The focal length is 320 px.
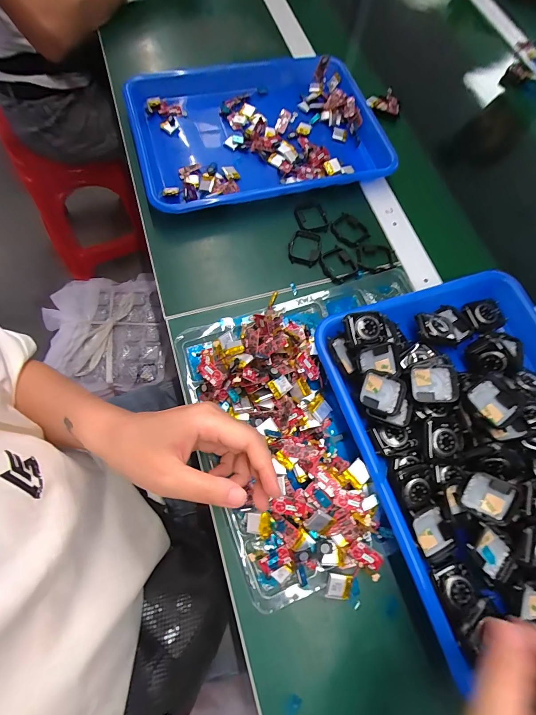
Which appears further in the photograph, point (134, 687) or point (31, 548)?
point (134, 687)

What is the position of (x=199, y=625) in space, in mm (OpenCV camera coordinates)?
(-72, 281, 339)

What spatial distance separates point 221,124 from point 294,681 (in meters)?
0.673

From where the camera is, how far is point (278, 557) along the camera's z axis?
271 millimetres

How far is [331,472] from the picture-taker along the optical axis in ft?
0.950

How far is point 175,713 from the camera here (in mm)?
306

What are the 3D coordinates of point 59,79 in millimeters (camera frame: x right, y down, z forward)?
(-487, -650, 755)

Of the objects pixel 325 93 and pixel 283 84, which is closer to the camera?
pixel 325 93

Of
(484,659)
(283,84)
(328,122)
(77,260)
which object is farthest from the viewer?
(77,260)

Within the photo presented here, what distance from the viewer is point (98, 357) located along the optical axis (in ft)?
2.892

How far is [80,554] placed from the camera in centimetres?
25.0

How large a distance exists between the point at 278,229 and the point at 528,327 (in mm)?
307

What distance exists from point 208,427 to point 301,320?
187 mm

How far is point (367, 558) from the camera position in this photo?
0.883 ft

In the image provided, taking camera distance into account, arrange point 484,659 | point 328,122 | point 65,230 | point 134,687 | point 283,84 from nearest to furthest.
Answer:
point 484,659
point 134,687
point 328,122
point 283,84
point 65,230

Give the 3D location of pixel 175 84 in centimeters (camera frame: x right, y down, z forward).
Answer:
(-13.2, -39.0, 46.1)

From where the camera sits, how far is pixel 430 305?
348 mm

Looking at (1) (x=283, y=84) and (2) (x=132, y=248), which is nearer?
(1) (x=283, y=84)

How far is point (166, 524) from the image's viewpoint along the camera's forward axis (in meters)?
0.388

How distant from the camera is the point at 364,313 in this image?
0.322 m

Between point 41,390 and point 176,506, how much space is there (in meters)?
0.250

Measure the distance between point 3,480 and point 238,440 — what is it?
147 mm

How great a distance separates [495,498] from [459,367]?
0.127 m
